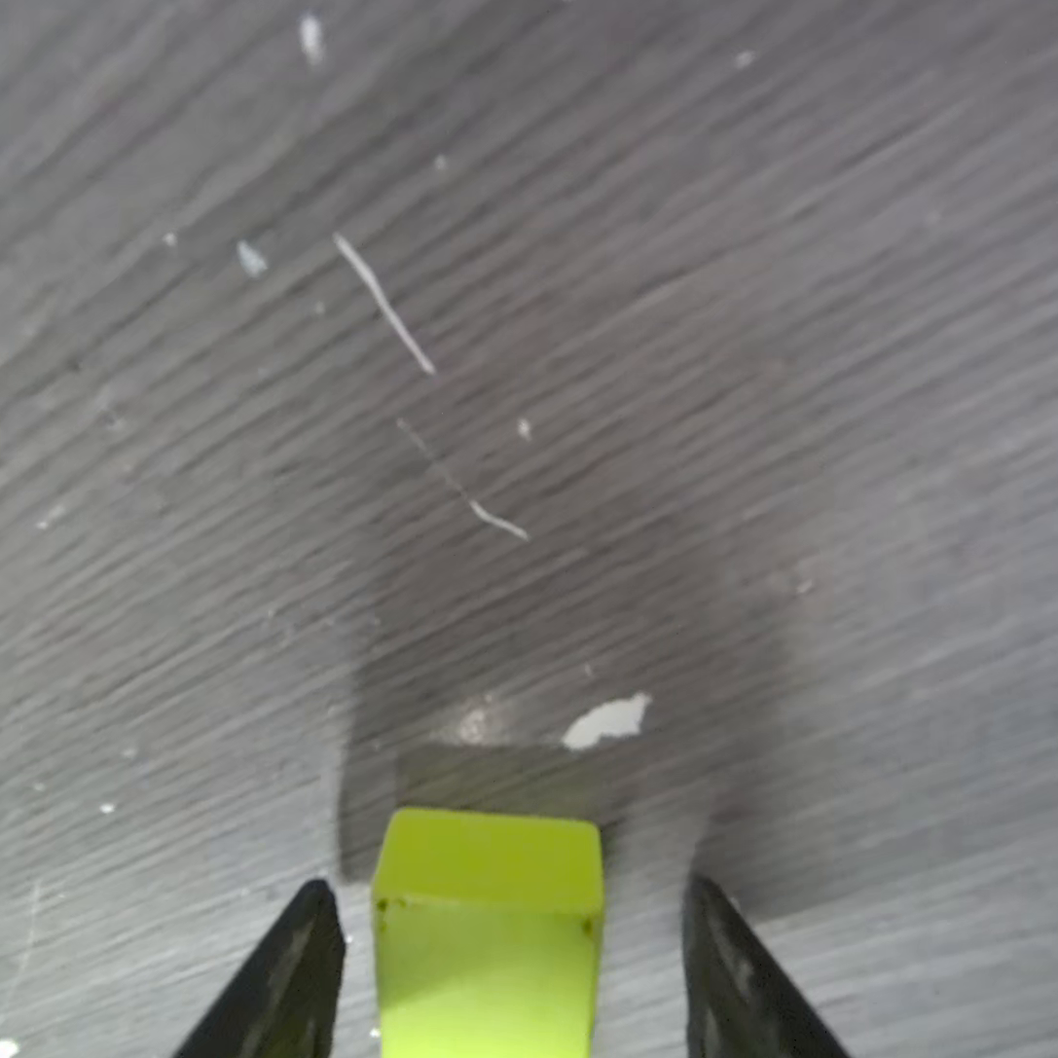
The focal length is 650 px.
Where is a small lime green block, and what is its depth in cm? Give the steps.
Pixel: (486, 886)
Endpoints: (377, 962), (599, 962)
Apparent size = 599 − 377 = 222 px
True size ≈ 2.8 cm
Depth = focal length × true size ÷ apparent size = 650 × 2.8 ÷ 222 = 8.2 cm
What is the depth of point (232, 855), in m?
0.10
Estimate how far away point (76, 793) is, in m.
0.10
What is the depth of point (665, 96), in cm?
6.3
